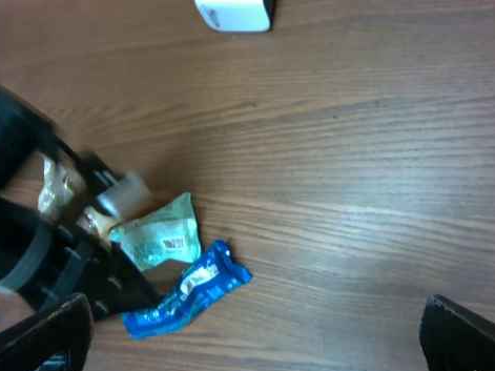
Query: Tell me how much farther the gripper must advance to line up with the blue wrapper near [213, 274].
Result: about 0.235 m
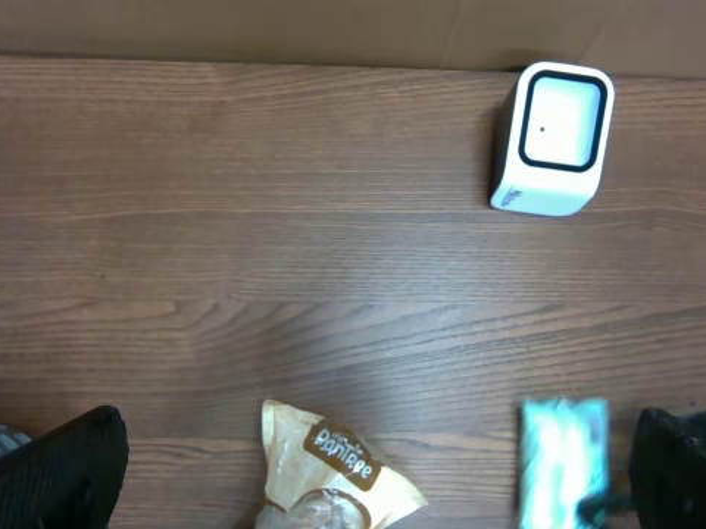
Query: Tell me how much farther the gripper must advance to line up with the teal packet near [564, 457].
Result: about 0.247 m
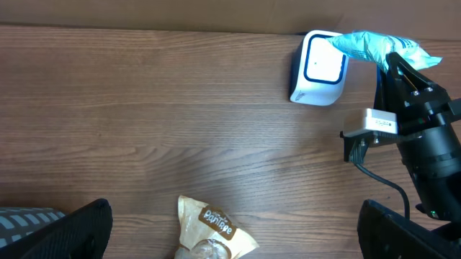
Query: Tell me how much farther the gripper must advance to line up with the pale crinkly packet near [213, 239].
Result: about 0.192 m
